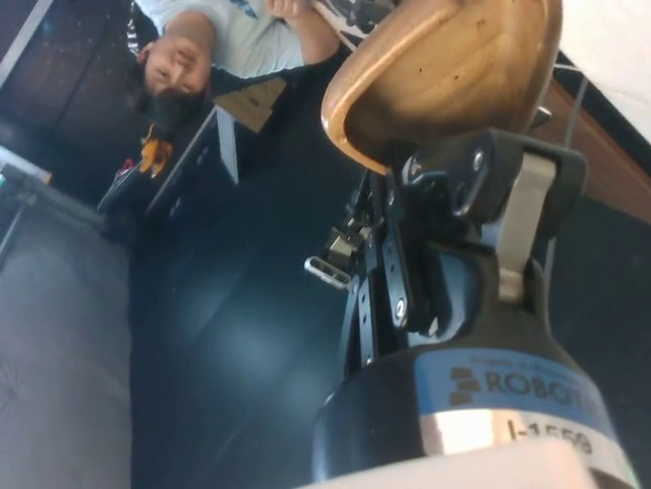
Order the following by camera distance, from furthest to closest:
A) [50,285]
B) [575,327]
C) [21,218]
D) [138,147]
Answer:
1. [138,147]
2. [21,218]
3. [50,285]
4. [575,327]

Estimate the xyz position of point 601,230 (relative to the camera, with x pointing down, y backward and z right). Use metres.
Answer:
(-0.054, -1.380, 0.607)

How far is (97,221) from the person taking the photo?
14.902 feet

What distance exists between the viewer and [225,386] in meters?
2.33

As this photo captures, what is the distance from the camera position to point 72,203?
4.42 m

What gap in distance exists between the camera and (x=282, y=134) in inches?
128.54

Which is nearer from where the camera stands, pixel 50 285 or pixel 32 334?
pixel 32 334

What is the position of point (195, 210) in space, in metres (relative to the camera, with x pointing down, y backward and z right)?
(-0.275, -3.795, -0.809)

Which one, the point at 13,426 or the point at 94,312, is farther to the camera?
the point at 94,312

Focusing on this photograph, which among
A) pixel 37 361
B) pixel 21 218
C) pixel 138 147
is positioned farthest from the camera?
pixel 138 147

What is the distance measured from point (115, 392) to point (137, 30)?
5.744 ft

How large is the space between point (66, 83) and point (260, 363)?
2.89 meters

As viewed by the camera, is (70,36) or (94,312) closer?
(94,312)

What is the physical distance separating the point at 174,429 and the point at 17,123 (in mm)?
2735

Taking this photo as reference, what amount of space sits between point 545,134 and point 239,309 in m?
1.77

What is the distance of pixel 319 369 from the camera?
6.280 ft

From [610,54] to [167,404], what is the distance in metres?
2.42

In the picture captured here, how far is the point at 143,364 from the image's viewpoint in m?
3.11

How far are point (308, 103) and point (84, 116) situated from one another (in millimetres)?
1921

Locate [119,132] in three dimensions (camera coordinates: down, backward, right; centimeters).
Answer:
(-86.1, -438.6, -146.7)

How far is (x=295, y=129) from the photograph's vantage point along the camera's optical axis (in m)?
3.15

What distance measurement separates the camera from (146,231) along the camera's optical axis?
175.09 inches

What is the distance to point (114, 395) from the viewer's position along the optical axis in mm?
2915
